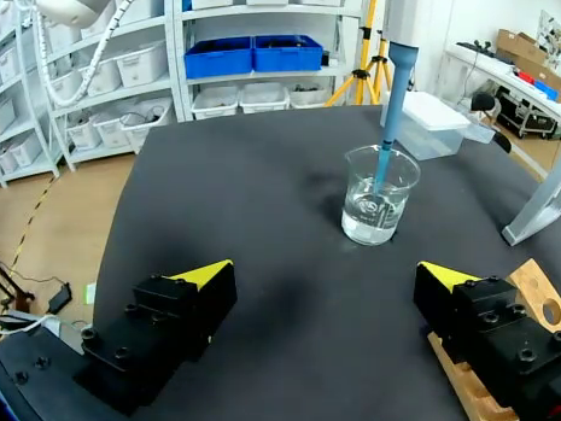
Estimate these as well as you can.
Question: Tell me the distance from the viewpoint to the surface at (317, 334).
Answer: 188 mm.

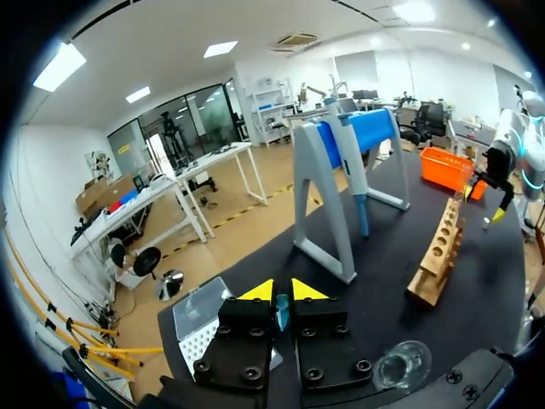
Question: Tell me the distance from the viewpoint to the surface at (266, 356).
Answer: 64 mm.

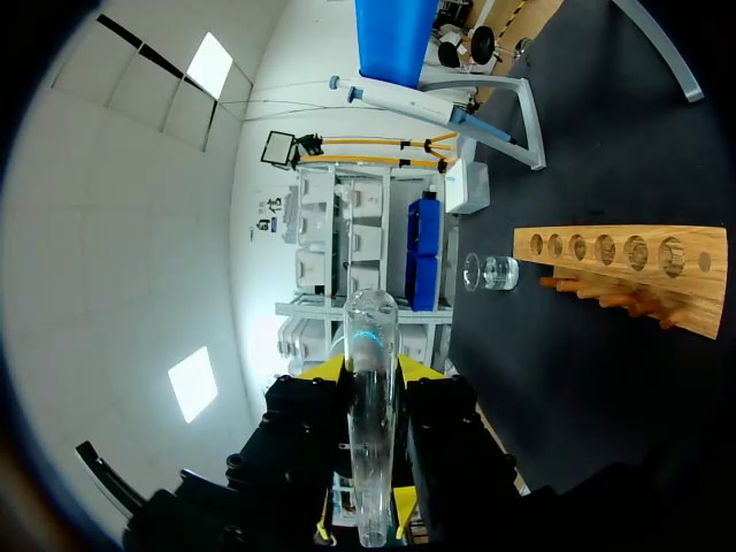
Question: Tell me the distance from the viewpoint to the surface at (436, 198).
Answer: 1790 mm.

